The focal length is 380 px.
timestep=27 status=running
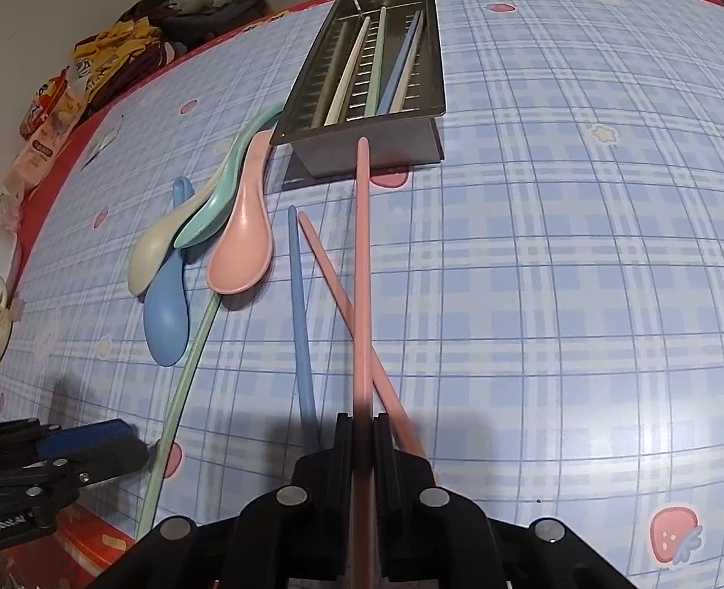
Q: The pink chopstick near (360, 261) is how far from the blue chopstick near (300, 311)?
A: ~2.0 inches
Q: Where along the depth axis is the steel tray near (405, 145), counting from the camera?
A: ~7.7 inches
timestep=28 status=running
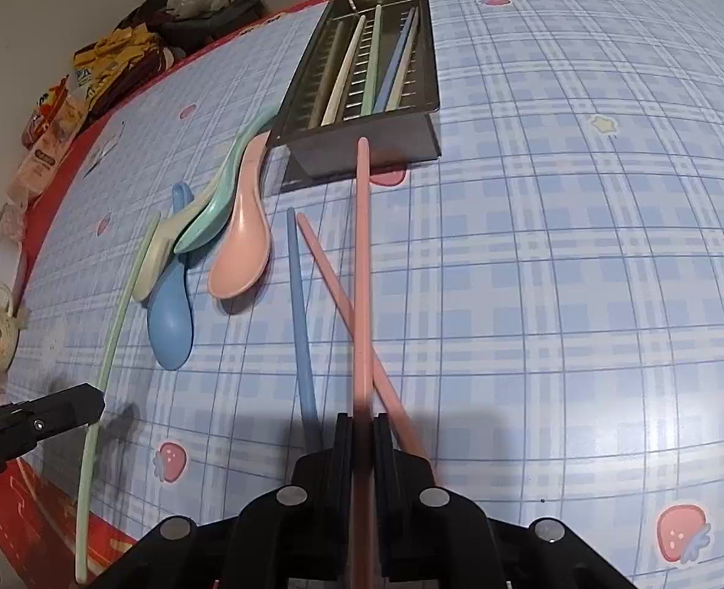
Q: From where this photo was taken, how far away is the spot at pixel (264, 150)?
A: ~9.5 inches
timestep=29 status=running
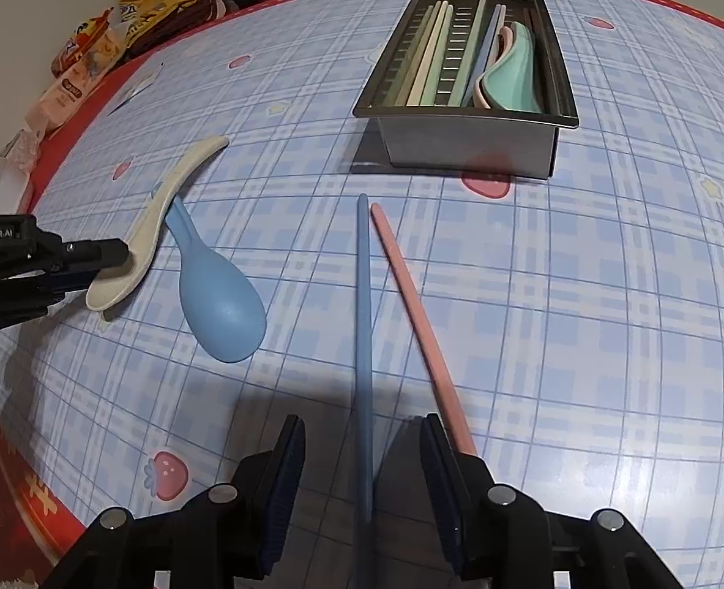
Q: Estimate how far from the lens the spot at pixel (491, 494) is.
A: ~2.7 inches
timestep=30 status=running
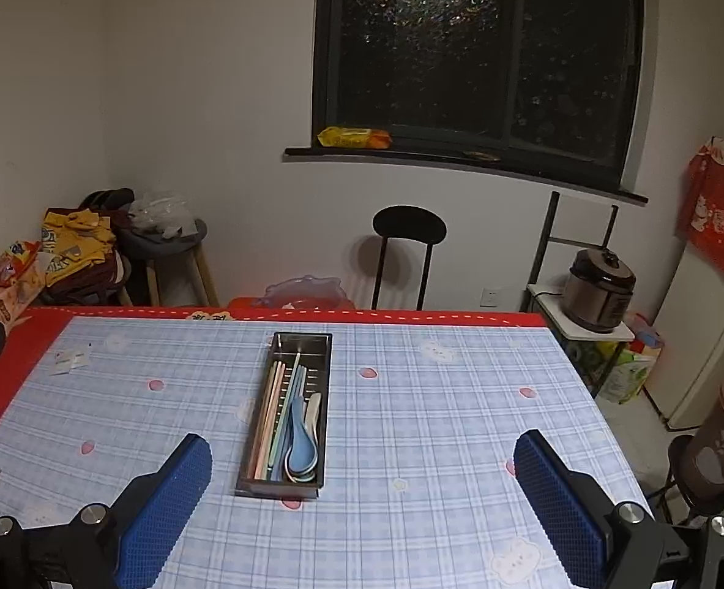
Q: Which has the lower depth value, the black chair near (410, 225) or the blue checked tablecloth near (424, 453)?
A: the blue checked tablecloth
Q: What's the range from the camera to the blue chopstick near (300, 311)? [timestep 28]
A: ~7.5 inches
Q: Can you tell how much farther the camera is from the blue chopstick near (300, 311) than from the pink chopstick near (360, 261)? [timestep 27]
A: ~1.3 inches
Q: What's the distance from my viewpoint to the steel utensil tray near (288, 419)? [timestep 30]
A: ~19.9 inches
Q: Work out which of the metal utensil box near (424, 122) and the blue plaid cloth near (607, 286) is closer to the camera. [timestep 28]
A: the blue plaid cloth
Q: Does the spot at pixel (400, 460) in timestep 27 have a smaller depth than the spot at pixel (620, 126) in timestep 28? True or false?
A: true
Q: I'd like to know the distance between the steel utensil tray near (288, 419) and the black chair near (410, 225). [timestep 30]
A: ~34.9 inches
